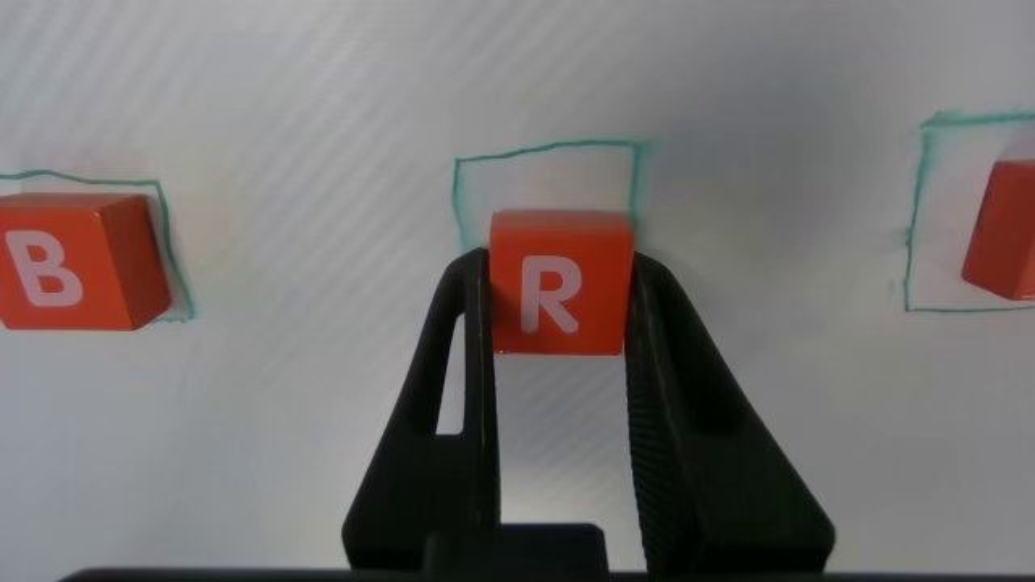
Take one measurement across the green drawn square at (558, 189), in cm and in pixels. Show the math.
Real span ≈ 4.3 cm
Opposite edges: (454, 207), (637, 176)
Span in pixels = √((637 − 454)² + (207 − 176)²) = 186 px
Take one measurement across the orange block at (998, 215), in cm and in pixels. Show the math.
Real span ≈ 3.1 cm
Opposite edges: (998, 160), (998, 295)
Span in pixels = 295 − 160 = 135 px
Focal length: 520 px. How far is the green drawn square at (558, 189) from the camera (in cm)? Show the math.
Distance from the camera = focal length × real span / span in pixels = 520 × 4.3 / 186 = 12.0 cm
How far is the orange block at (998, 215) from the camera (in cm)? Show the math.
Distance from the camera = focal length × real span / span in pixels = 520 × 3.1 / 135 = 11.9 cm
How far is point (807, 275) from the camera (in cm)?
13.0
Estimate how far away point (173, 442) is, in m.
0.147
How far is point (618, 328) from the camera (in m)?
0.112
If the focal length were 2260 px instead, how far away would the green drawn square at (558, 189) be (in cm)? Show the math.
Distance from the camera = focal length × real span / span in pixels = 2260 × 4.3 / 186 = 52.2 cm
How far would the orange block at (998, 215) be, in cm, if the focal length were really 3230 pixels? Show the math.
Distance from the camera = focal length × real span / span in pixels = 3230 × 3.1 / 135 = 74.2 cm
